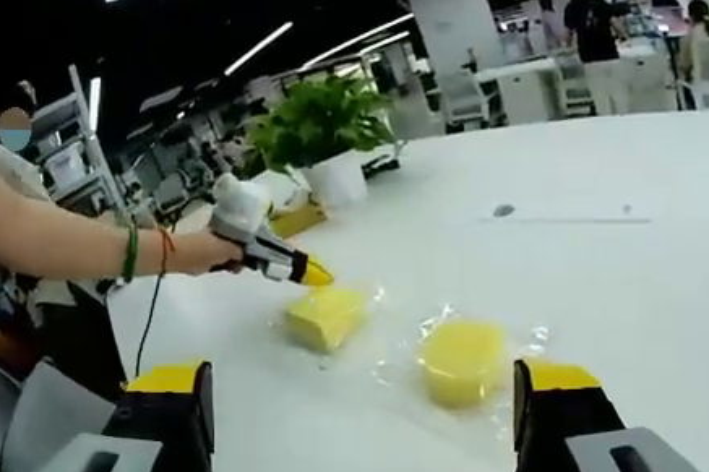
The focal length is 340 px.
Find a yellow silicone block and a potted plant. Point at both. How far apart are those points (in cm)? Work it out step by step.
Yellow silicone block: at (463, 351), depth ~ 26.7 cm
Potted plant: at (315, 132), depth ~ 74.5 cm
Offset in the image plane ~ 35.6 cm
Depth offset = 74.5 - 26.7 = 47.8 cm
Total distance = sqrt(offset in the image plane**2 + depth offset**2) = sqrt(35.6**2 + 47.8**2) = 59.6 cm
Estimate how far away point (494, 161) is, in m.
0.785
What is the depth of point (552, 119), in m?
2.746
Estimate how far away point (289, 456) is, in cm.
25.5
